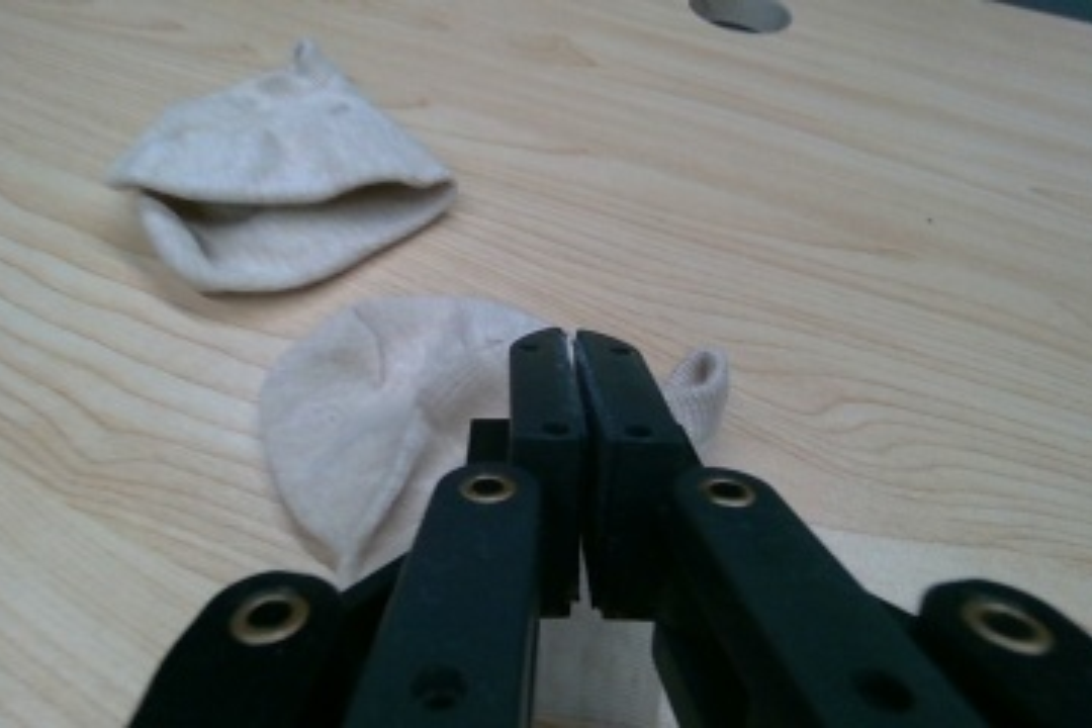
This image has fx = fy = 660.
Query: Before I pick it up, is the beige sock at (280, 177) wider than 10 centimeters?
Result: no
Query: Tell which is farther away: the wood grain or the beige sock at (280, 177).
Result: the wood grain
Query: dist the wood grain at (844, 198) to the beige sock at (280, 177) (cm)?
Result: 18.9 centimeters
